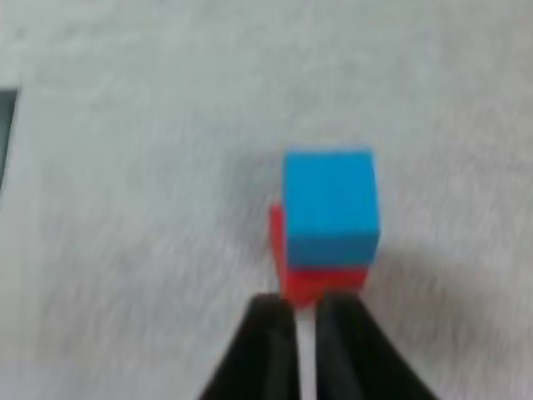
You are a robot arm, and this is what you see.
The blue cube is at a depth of 14 inches.
